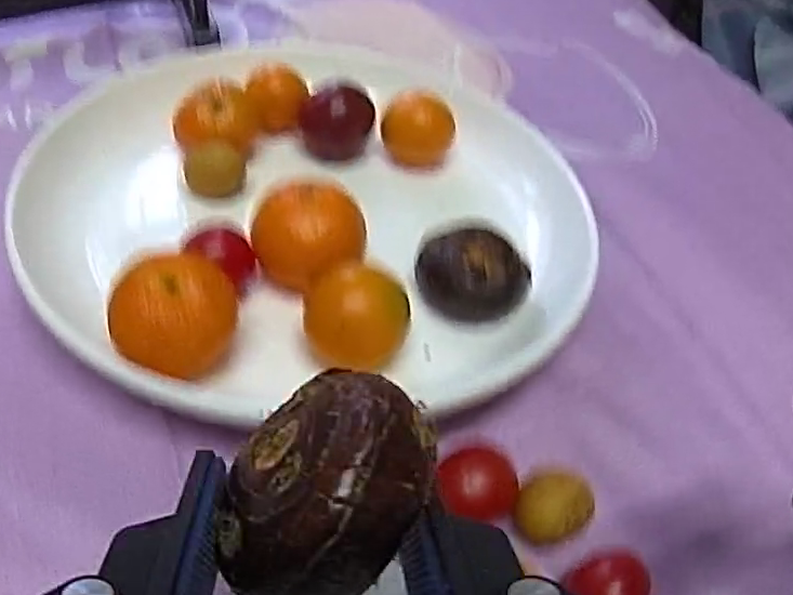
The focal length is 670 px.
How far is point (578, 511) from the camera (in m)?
0.20
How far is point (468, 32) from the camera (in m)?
0.45
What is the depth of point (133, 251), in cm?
28.1
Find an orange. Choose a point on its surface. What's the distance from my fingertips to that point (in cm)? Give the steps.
Where the fingertips would meet: pixel (305, 481), depth ≈ 13.1 cm
Orange: pixel (175, 305), depth ≈ 21.0 cm
Ahead = object depth - fingertip depth = 21.0 - 13.1 = 7.9 cm
Right of the fingertips ≈ -4.2 cm
Down from the fingertips ≈ -3.6 cm
Straight-line distance = √(ahead² + right² + down²) = √(7.9² + (-4.2)² + (-3.6)²) = 9.6 cm
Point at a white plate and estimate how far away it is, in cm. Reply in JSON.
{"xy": [97, 193], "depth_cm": 29.9}
